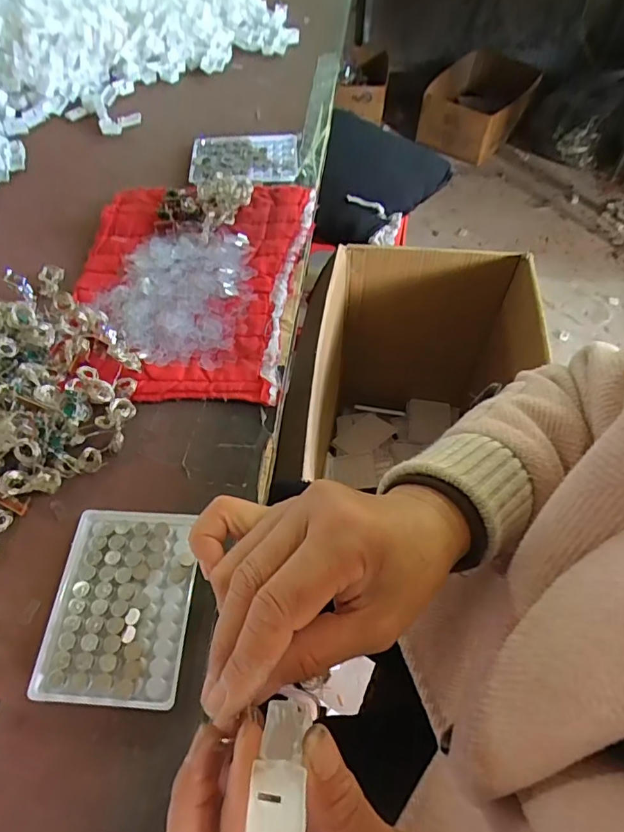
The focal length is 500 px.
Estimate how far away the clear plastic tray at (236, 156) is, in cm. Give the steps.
Edge pixels: (190, 162), (298, 158)
True size ≈ 13.4 cm
Size in pixels = √((298 − 190)² + (162 − 158)²) = 108 px
Distance = focal length × true size ÷ size in pixels = 500 × 13.4 ÷ 108 = 62.0 cm
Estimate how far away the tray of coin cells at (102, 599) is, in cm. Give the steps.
Edge pixels: (111, 511), (111, 706)
True size ≈ 13.5 cm
Size in pixels = 706 − 511 = 195 px
Distance = focal length × true size ÷ size in pixels = 500 × 13.5 ÷ 195 = 34.6 cm
